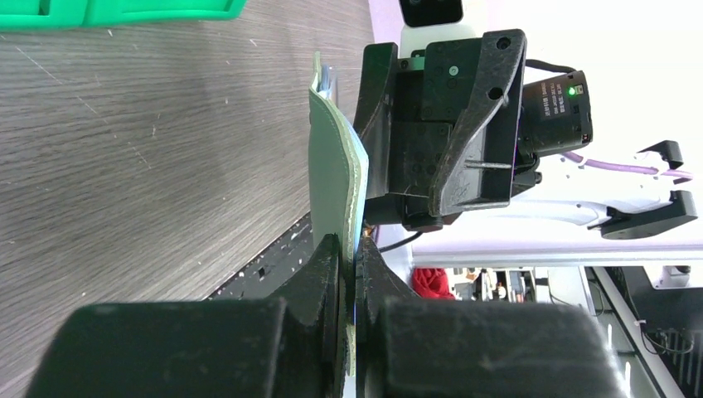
Operator: distance from camera to the table at [123, 123] in centimeters? Answer in JSON.
Robot: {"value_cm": 20.0}
Operator: distance from camera to the card holder at [332, 178] in centimeters? Answer in JSON.
Robot: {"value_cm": 13.9}
Operator: distance from camera to the point at [579, 75] in centimeters? Answer in JSON.
Robot: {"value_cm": 26.0}
Operator: distance from camera to the point at [339, 239] in centimeters? Answer in JSON.
Robot: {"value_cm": 12.7}
Operator: distance from camera to the point at [20, 16] in centimeters? Answer in JSON.
Robot: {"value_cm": 13.2}
Operator: distance from camera to the point at [68, 220] in centimeters? Answer in JSON.
Robot: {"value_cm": 17.0}
